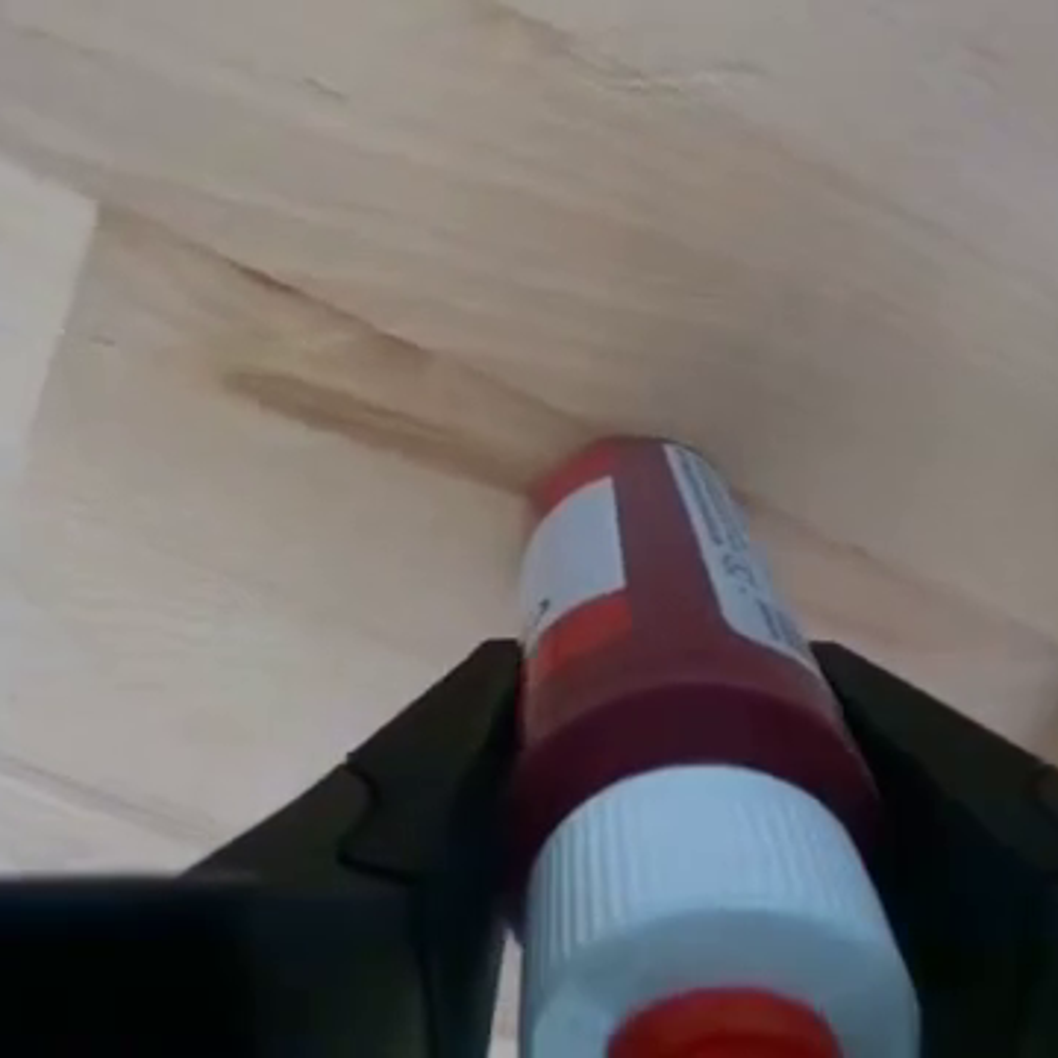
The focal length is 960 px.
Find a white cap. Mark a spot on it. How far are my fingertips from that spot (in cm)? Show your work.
Where the fingertips would meet: pixel (672, 688), depth ~ 10.9 cm
White cap: pixel (697, 891), depth ~ 6.2 cm
Ahead = object depth - fingertip depth = 6.2 - 10.9 = -4.7 cm
Right of the fingertips ~ -0.3 cm
Down from the fingertips ~ 0.5 cm
Total distance = sqrt(ahead**2 + right**2 + down**2) = sqrt((-4.7)**2 + (-0.3)**2 + 0.5**2) = 4.7 cm
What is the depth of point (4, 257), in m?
0.136
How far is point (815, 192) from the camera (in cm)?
13.5
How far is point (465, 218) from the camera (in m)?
0.135
